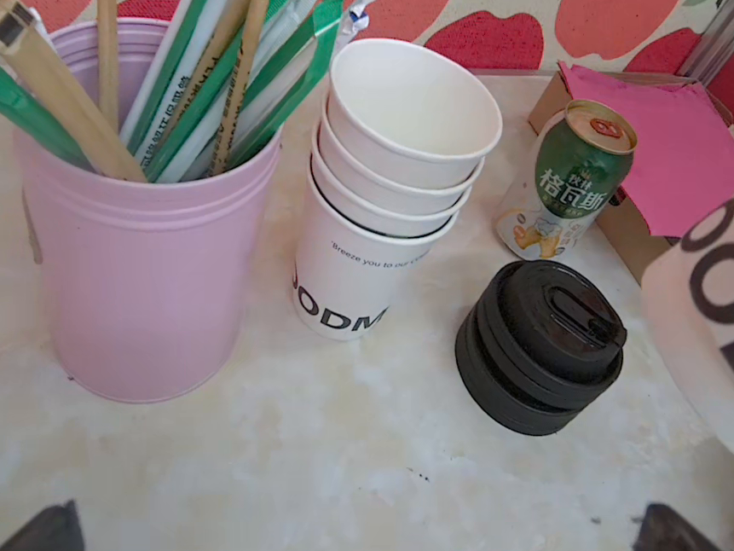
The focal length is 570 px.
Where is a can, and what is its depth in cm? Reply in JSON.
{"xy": [575, 174], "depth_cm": 39.6}
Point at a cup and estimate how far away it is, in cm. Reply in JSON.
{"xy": [416, 120], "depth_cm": 28.5}
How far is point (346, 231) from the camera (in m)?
0.284
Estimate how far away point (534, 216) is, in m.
0.430
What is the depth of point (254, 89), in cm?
25.3
